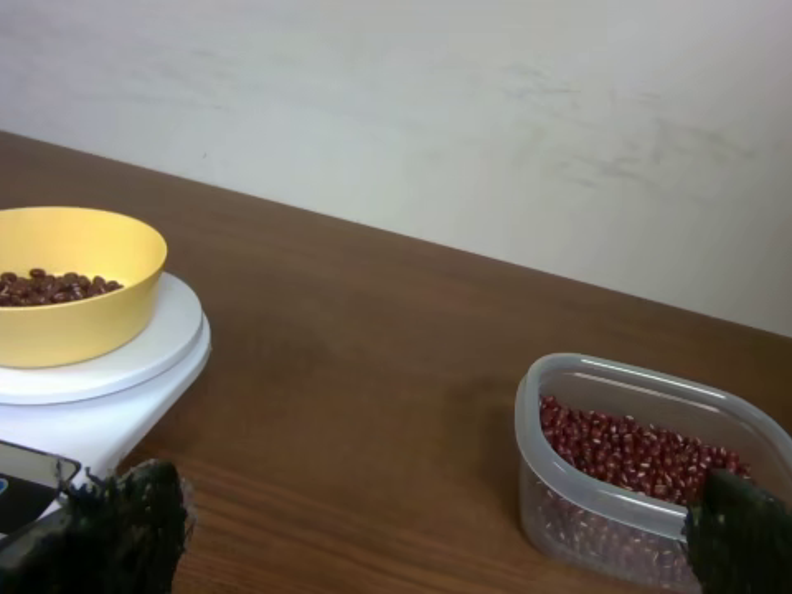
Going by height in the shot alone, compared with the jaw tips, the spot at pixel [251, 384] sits higher.
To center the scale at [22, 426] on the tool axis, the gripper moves 0.21 m to the left and 0.10 m down.
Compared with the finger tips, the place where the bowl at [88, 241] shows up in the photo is higher.
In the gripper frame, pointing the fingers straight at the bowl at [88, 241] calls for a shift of 0.23 m to the left and 0.04 m down.
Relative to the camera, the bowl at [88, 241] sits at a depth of 0.34 m.
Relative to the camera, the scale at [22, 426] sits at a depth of 0.26 m.
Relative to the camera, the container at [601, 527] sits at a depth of 0.26 m.
